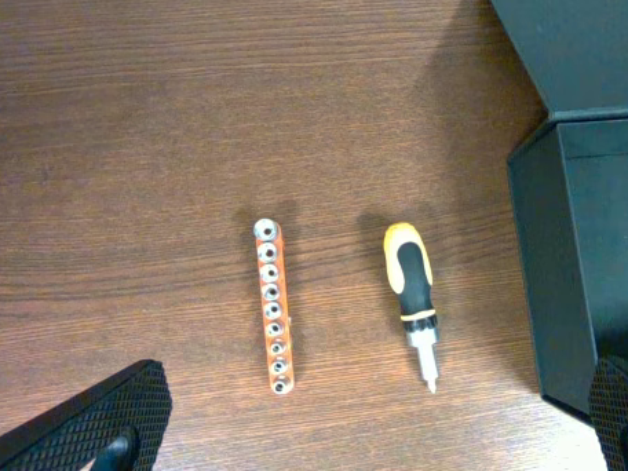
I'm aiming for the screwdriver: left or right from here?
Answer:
Right
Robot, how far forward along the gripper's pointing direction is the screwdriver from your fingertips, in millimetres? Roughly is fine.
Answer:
About 185 millimetres
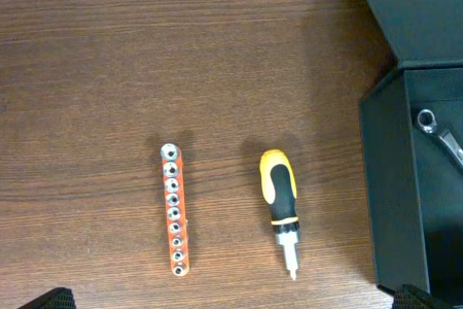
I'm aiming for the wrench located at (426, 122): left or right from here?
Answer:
Right
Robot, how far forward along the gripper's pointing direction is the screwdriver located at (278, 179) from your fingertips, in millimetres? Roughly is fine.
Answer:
About 195 millimetres
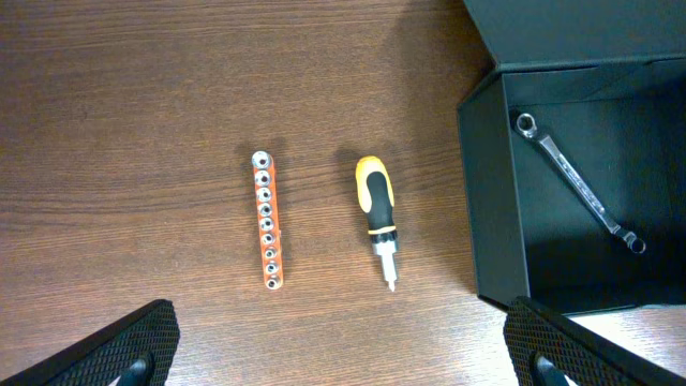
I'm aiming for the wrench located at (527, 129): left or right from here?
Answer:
Right
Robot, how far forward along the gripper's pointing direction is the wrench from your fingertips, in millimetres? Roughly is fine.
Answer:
About 253 millimetres
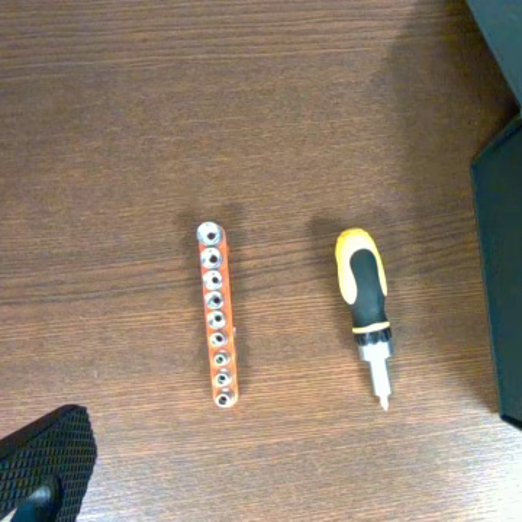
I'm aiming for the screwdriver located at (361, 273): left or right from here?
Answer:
Right
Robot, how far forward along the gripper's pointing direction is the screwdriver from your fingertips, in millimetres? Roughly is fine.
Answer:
About 193 millimetres
